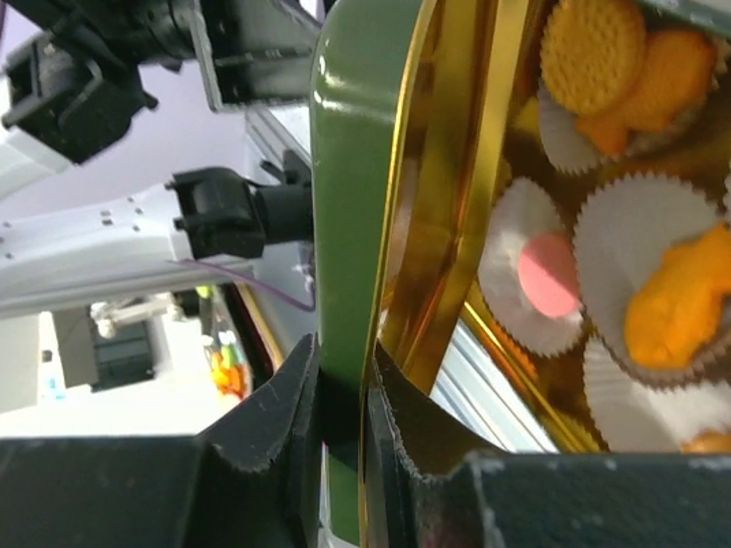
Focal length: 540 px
- Along the viewing direction, how far away is the point at <566, 92>? Tell me briefly.
- It's about 9.3 inches away.
- What's the z-distance of the point at <323, 260> from the camera? Tell me briefly.
- The point at <323, 260> sits about 3.9 inches away.
- Work out how far the point at <323, 260> is from the point at <507, 200>. Tell me briefly.
- About 8.7 inches.
- Of the two, the point at <111, 375> and the point at <720, 78>, which one is farther back? Tell me briefly.
- Probably the point at <111, 375>.
